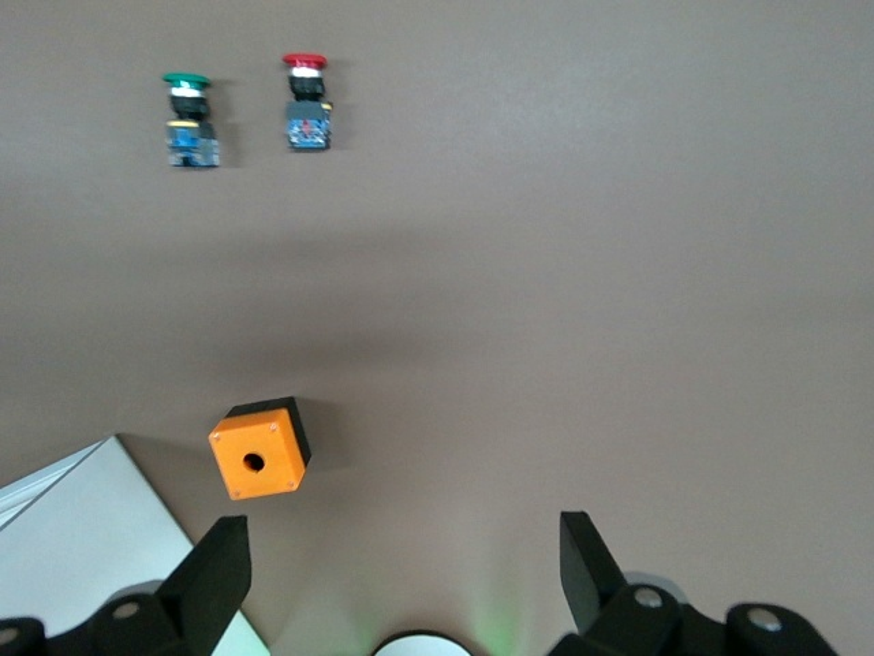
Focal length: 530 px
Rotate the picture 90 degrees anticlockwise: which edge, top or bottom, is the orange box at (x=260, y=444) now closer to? Bottom
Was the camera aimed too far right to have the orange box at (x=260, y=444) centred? Yes
